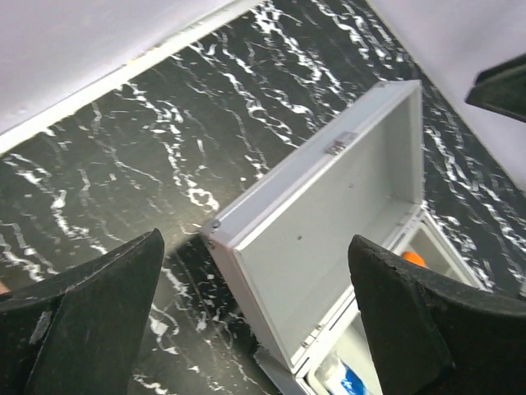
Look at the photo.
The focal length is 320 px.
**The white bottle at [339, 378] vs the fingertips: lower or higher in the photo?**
In the photo, the white bottle at [339, 378] appears lower than the fingertips.

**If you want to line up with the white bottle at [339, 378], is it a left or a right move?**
The white bottle at [339, 378] lies to the gripper's right.

